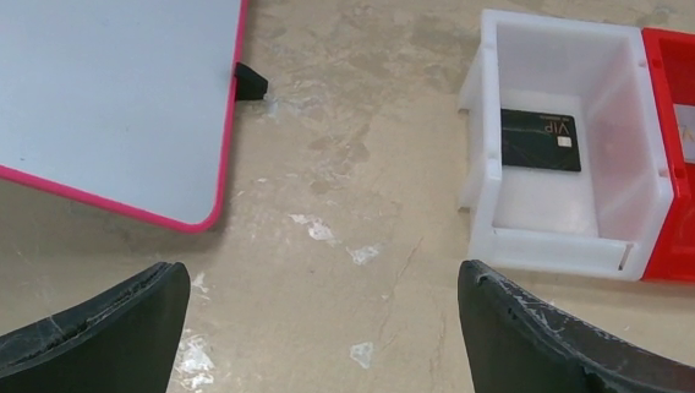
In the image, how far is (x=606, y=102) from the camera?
41.5cm

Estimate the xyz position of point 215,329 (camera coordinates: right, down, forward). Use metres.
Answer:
(-0.088, 0.089, 0.354)

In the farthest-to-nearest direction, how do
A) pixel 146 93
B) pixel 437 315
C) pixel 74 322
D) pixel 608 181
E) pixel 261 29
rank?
1. pixel 261 29
2. pixel 608 181
3. pixel 437 315
4. pixel 146 93
5. pixel 74 322

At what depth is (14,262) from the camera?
0.36m

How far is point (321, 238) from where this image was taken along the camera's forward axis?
0.39 metres

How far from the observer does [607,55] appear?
0.41 meters

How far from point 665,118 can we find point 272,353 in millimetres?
308

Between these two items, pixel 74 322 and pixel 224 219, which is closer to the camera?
pixel 74 322

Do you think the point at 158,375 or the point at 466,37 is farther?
the point at 466,37

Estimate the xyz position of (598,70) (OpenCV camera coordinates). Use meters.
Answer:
(0.204, -0.102, 0.421)

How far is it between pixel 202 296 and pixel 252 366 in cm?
5.9

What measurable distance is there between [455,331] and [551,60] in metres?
0.23

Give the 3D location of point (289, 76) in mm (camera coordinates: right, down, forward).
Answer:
(-49, -101, 443)

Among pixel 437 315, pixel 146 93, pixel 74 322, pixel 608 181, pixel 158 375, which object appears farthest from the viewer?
pixel 608 181

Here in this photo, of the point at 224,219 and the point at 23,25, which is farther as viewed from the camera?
the point at 224,219

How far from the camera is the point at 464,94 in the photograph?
1.400 ft

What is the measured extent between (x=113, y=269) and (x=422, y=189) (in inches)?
9.14

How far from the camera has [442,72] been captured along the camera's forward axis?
45.4 centimetres

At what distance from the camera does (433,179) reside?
0.41 metres

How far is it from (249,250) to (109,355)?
0.28 m

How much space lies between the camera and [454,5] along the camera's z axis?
48.9 centimetres

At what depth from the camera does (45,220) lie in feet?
1.24

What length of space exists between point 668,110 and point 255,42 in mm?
325
